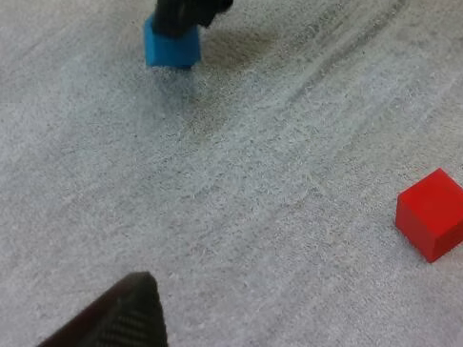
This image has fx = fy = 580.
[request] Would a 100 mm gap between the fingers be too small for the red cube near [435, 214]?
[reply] No
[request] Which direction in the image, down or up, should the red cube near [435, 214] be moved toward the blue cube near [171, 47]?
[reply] Up
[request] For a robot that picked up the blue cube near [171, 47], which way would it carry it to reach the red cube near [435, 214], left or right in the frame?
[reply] Right
